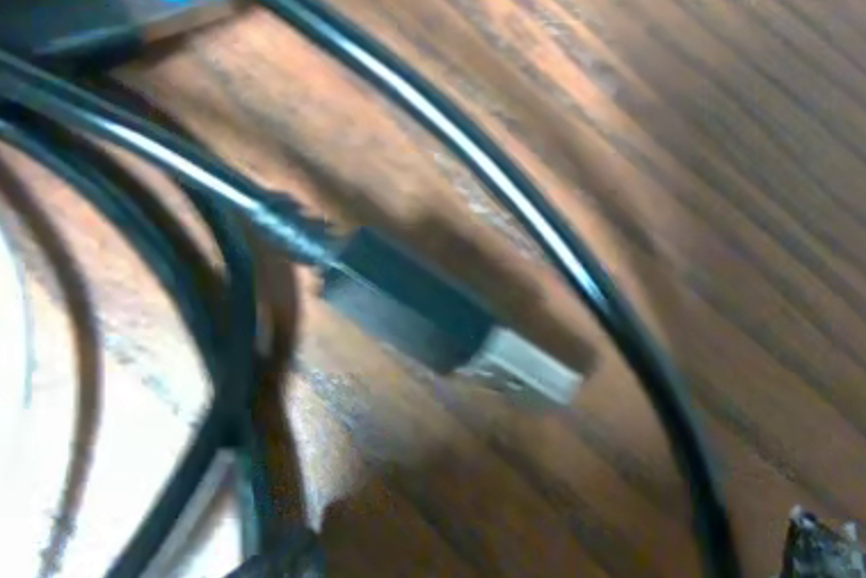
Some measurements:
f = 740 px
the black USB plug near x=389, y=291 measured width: 0.011 metres
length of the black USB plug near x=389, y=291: 0.036 metres
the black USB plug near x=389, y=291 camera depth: 0.088 metres
